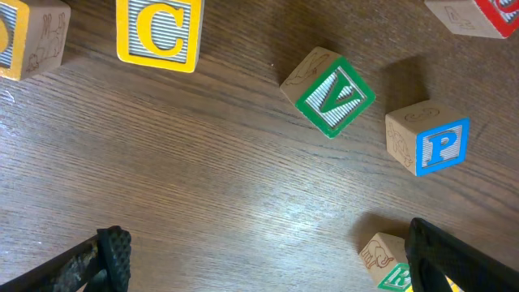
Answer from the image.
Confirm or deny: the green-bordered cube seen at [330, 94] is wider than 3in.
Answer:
No
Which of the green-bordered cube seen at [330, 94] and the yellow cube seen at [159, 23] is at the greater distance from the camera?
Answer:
The green-bordered cube
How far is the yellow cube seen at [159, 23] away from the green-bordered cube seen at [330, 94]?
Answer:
7.8cm
